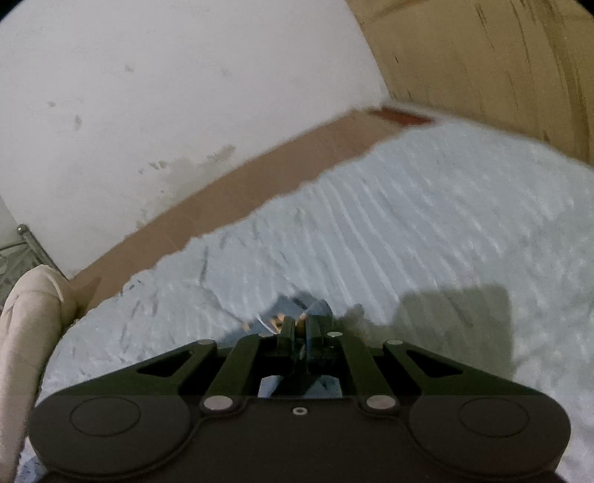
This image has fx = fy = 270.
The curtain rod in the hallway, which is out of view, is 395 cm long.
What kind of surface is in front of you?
A rumpled, pale fabric-like cover, probably on a bed
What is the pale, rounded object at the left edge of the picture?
It looks like part of a cream-coloured cushion or padded item.
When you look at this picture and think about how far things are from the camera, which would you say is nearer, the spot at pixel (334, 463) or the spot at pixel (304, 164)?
The spot at pixel (334, 463).
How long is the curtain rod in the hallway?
395 cm
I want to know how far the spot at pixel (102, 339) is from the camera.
42.2 centimeters.
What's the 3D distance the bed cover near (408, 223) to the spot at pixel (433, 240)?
3.8 centimeters.
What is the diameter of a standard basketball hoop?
About 46 cm (18 inches)
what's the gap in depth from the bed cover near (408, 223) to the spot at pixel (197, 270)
13.0 centimeters.
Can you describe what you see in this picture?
A dark gripper reaches toward a small bluish bundle on a rumpled, pale grey-blue cover, with a scuffed white wall and brown panels behind it.
